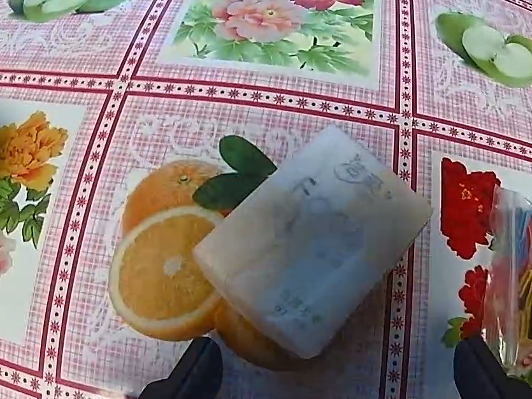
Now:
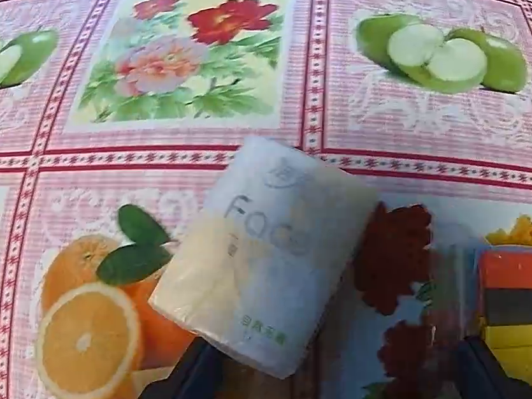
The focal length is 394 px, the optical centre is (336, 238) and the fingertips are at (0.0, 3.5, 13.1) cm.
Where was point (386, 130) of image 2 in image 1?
[464, 107]
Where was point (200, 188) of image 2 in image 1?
[306, 130]
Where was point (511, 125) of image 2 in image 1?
out of view
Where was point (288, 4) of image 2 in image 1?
out of view
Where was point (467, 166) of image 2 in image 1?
[525, 147]
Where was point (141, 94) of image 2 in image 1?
[243, 39]
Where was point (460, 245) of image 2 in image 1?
[517, 210]
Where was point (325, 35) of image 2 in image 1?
[411, 20]
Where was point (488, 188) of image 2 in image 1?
out of view
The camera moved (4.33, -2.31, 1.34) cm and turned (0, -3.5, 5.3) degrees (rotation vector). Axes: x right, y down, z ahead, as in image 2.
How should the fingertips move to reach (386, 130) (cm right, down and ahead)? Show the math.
Same point in image 1: (464, 107)
Lens distortion: too large to triangulate
Depth by eye ≈ 15.0 cm
Right of the camera = (x - centre x) × depth / focal length = (386 - 336) × 15.0 / 394 = 1.9 cm
Down from the camera = (y - centre y) × depth / focal length = (130 - 238) × 15.0 / 394 = -4.1 cm
From the fingertips = (right, down, depth) - fingertips = (1.9, -4.1, 15.0) - (0.0, 3.5, 13.1) = (1.9, -7.6, 1.9) cm
Would closing now pinch that exact spot? no
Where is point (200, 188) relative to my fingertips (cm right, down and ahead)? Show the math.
Same point in image 1: (306, 130)
Lens distortion: small
With the camera's turn undone = (306, 130) rotated by (0, 3.5, -5.3) degrees = (320, 132)
Shift in x = 320 - 200 = 120 px
Pixels from centre = 320 - 336 = -16 px
Depth = (focal length × move right - pixels from centre × move ahead) / shift = (394 × 4.33 - (-16) × 1.34) / 120 = (1706.02 - (-21.44)) / 120 = 1727.46 / 120 = 14.4 cm
Right of the camera ≈ -5.2 cm
Down from the camera ≈ -1.9 cm
From the fingertips = (right, down, depth) - fingertips = (-5.2, -1.9, 14.4) - (0.0, 3.5, 13.1) = (-5.2, -5.4, 1.3) cm
Would closing now pinch that exact spot? no
